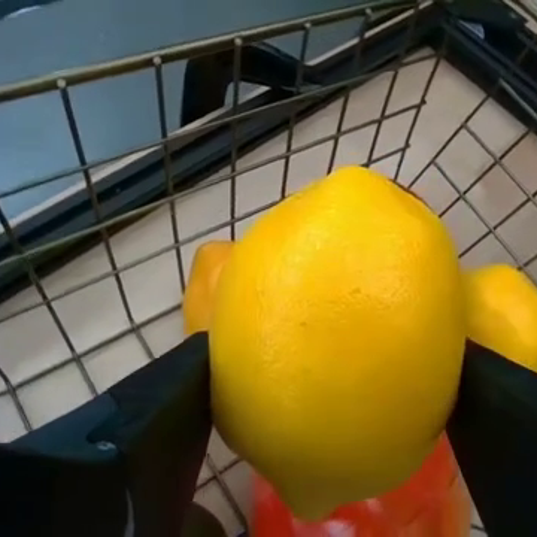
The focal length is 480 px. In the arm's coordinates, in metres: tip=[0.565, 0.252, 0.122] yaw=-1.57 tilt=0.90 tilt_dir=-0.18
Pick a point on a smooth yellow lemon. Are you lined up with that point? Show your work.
Smooth yellow lemon: at (336, 354)
Spot straight below the gripper: (327, 357)
Error right in the picture ≈ -0.008 m
Error up in the picture ≈ -0.011 m
Picture right, in the arm's axes = (cos(yaw), sin(yaw)) = (cos(-1.57), sin(-1.57)) = (0.001, -1.000)
Picture up, in the arm's axes = (-sin(yaw), cos(yaw)) = (1.000, 0.001)
Move = error right × picture right + error up × picture up = -0.008 × (0.001, -1.000) + (-0.011) × (1.000, 0.001) = (-0.011, 0.008) m
Goal = tip + move = (0.565, 0.252) + (-0.011, 0.008) = (0.554, 0.260) m
Distance to move = √((-0.011)² + 0.008²) = 0.014 m
Lined up (within 0.02 m)? 0.014 < 0.02, so yes
